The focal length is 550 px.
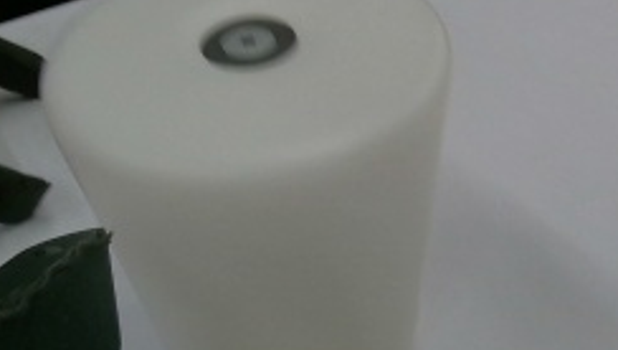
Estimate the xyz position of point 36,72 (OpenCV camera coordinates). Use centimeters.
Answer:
(-14.5, -5.4, 30.6)

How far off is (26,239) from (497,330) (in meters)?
0.202

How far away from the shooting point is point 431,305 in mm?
205

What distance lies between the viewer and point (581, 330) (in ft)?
0.630

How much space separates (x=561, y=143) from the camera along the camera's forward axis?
0.263m

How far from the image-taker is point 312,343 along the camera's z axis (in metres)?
0.142

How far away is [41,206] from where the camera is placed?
0.857 feet

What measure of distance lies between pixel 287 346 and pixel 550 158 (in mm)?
175

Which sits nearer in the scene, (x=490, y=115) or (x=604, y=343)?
(x=604, y=343)

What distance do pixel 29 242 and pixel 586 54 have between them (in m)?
0.306

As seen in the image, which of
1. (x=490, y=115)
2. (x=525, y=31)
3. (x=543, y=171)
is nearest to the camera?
(x=543, y=171)

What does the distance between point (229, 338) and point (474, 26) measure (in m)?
0.272

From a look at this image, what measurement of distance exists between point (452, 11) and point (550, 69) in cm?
8.1

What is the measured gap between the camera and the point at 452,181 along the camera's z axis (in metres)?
0.250

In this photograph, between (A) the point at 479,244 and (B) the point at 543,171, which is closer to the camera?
(A) the point at 479,244

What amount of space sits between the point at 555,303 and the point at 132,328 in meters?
0.161

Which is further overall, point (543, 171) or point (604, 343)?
point (543, 171)

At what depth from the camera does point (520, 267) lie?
0.701ft

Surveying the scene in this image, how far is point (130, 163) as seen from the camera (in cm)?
10.9

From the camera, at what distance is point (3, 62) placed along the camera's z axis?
0.298 m

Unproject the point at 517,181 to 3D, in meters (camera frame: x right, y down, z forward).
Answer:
(0.096, 0.003, 0.247)

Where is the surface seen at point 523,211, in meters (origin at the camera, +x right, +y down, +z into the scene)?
(0.093, 0.016, 0.234)

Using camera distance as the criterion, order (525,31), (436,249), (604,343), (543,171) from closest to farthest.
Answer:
1. (604,343)
2. (436,249)
3. (543,171)
4. (525,31)
